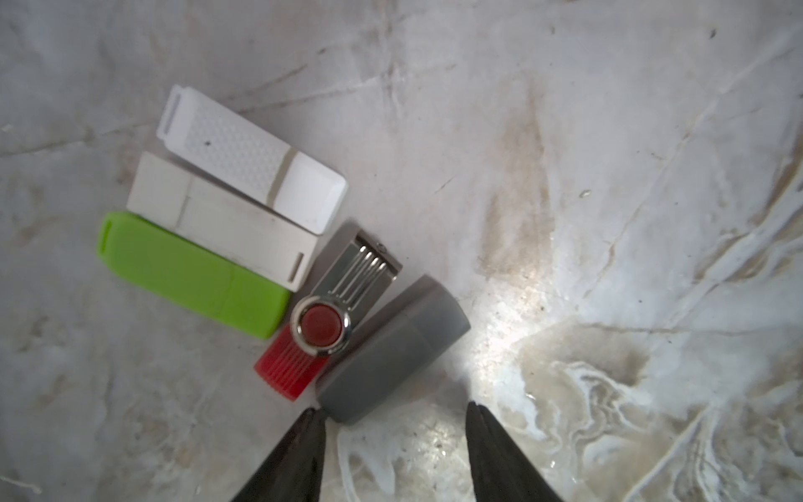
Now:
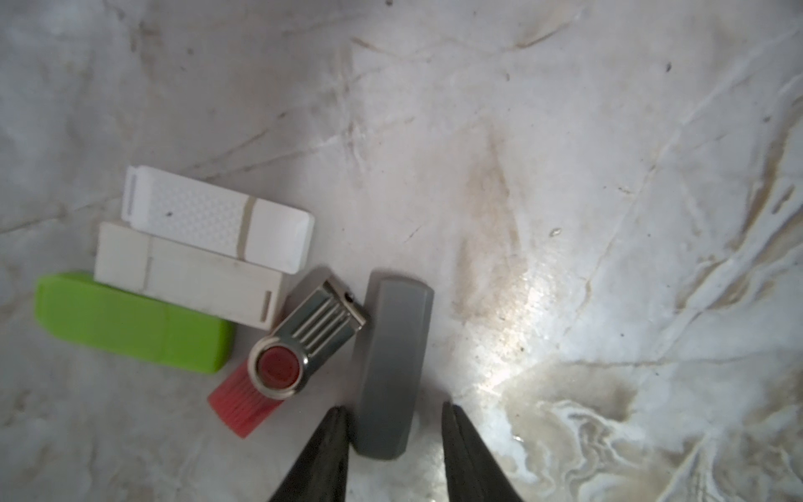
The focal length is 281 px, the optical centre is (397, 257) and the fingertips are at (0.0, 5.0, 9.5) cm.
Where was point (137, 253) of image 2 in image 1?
[175, 190]
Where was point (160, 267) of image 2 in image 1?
[196, 208]
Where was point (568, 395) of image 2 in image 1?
[582, 356]
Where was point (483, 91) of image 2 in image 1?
[526, 42]
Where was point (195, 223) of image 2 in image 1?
[232, 159]
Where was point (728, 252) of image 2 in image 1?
[751, 226]
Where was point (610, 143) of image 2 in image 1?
[648, 107]
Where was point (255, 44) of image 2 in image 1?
out of view
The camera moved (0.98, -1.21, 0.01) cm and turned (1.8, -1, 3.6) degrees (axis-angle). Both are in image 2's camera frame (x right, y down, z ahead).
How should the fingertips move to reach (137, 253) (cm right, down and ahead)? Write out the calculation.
In image 1: (175, 190)
Lens distortion: small, but non-square pixels can throw off triangulation
Depth ≈ 7.6 cm
Right of the camera = (x − centre x) × depth ÷ focal length = (137 − 397) × 7.6 ÷ 281 = -7.0 cm
Down from the camera = (y − centre y) × depth ÷ focal length = (253 − 257) × 7.6 ÷ 281 = -0.1 cm
From the fingertips = (right, down, depth) − fingertips = (-7.0, -0.1, 7.6) − (0.0, 5.0, 9.5) = (-7.0, -5.1, -1.9) cm
Between the fingers? no
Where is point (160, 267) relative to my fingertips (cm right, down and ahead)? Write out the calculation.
In image 1: (196, 208)
Lens distortion: small, but non-square pixels can throw off triangulation
Depth ≈ 7.6 cm
Right of the camera = (x − centre x) × depth ÷ focal length = (160 − 397) × 7.6 ÷ 281 = -6.4 cm
Down from the camera = (y − centre y) × depth ÷ focal length = (267 − 257) × 7.6 ÷ 281 = 0.3 cm
From the fingertips = (right, down, depth) − fingertips = (-6.4, 0.3, 7.6) − (0.0, 5.0, 9.5) = (-6.4, -4.7, -1.9) cm
Between the fingers? no
